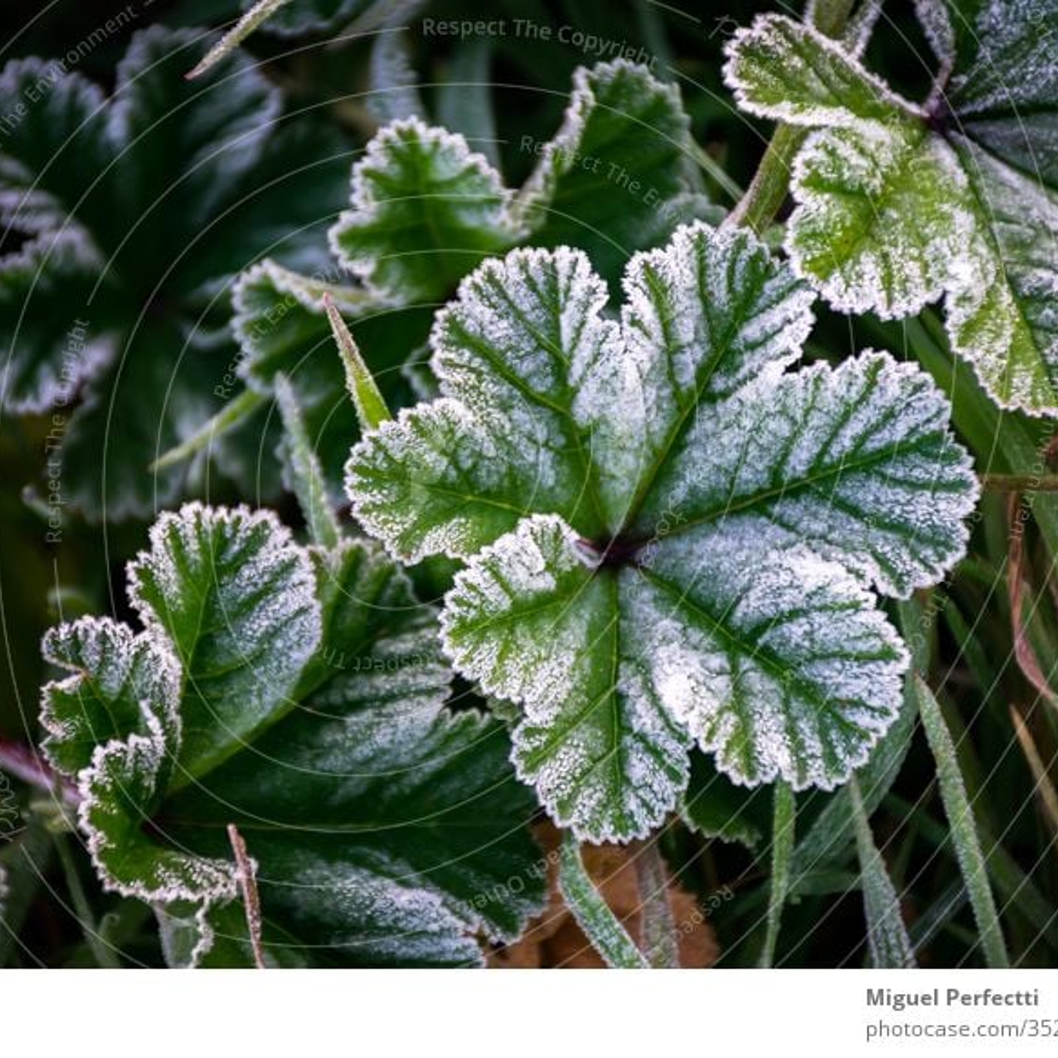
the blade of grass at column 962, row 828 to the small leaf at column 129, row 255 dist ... 13.0 centimetres
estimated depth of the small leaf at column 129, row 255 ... 29.9 centimetres
